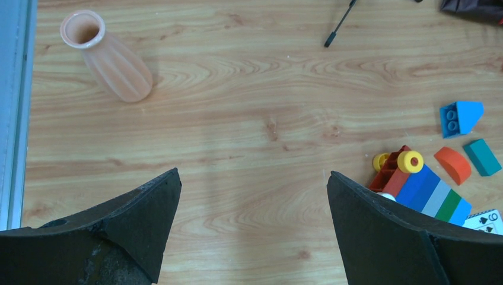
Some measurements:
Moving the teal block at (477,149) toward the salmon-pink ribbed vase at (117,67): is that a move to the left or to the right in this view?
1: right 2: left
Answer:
2
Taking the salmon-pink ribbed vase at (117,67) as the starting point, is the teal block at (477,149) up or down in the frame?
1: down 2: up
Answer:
1
